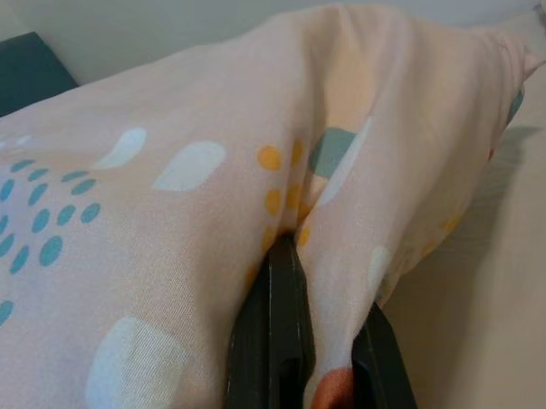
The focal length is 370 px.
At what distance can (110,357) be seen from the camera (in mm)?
63

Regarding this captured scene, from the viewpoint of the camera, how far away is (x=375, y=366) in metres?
0.06

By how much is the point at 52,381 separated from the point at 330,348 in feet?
0.17

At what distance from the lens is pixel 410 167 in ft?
0.31

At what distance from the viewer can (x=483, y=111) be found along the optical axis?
0.472 ft

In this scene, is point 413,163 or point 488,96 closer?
point 413,163

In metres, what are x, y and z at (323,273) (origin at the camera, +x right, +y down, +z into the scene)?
(0.011, 0.014, 0.077)

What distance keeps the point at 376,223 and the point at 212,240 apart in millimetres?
35

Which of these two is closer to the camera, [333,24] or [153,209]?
[153,209]

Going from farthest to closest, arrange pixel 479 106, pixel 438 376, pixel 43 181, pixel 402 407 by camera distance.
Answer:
pixel 438 376, pixel 479 106, pixel 43 181, pixel 402 407

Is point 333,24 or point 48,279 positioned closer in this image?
point 48,279

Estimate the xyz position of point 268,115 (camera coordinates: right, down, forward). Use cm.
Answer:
(-0.1, -2.5, 10.2)

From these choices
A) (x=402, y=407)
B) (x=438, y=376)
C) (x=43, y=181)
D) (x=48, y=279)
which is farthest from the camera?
(x=438, y=376)

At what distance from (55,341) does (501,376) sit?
0.21 meters

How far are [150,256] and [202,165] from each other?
0.03 metres

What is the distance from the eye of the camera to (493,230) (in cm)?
28.2

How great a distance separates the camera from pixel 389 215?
0.08 metres

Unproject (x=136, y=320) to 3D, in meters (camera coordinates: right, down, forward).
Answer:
(-0.024, 0.021, 0.065)

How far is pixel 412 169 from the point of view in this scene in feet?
0.31

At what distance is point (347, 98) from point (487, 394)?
0.17 metres

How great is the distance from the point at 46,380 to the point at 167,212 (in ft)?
0.12

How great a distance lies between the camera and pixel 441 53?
0.14 meters

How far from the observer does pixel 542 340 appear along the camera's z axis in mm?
202
